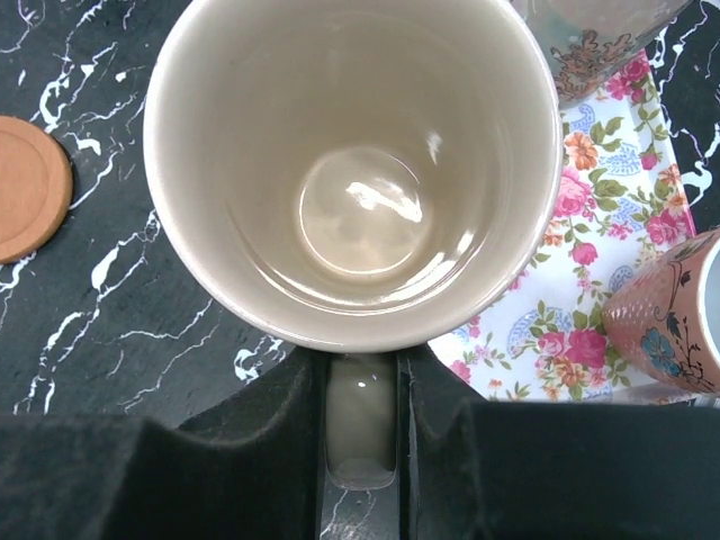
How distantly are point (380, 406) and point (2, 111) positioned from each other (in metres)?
0.32

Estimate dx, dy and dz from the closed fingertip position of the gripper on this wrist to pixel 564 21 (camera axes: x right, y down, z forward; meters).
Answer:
(0.096, -0.137, 0.077)

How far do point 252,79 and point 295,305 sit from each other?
5.7 centimetres

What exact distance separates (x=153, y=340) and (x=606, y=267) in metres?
0.27

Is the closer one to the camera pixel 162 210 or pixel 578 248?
pixel 162 210

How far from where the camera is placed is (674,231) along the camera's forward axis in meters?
0.29

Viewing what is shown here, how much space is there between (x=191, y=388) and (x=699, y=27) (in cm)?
40.5

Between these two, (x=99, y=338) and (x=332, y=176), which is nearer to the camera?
(x=332, y=176)

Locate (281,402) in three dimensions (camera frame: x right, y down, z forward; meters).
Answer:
(-0.013, 0.023, 0.085)

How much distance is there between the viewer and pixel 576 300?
0.937ft

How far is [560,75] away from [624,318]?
13.7 cm

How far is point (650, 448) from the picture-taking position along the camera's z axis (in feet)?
0.10

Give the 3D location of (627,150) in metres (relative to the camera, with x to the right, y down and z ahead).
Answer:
(0.171, -0.077, 0.301)

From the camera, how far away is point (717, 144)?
30.5cm

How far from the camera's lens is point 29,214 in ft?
0.96

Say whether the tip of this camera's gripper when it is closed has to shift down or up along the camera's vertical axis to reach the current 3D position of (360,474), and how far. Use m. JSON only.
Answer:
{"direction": "down", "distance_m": 0.030}

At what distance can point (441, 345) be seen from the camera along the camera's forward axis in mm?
282

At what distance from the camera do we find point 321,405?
0.12 m

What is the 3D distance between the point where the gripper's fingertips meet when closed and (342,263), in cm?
2.2

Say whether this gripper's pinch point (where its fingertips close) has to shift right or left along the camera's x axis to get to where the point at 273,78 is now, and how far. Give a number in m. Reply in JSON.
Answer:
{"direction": "left", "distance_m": 0.024}

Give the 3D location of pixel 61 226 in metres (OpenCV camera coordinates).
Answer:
(-0.176, -0.026, 0.299)

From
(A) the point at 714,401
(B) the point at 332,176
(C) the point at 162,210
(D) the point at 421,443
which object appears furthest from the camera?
(A) the point at 714,401

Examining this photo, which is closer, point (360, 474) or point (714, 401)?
point (360, 474)

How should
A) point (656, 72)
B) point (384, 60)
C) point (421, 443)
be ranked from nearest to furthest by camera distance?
point (421, 443) < point (384, 60) < point (656, 72)

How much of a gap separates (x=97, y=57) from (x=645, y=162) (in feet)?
1.16

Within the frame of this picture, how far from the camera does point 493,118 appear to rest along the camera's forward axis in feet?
0.40

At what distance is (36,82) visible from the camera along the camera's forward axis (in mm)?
313
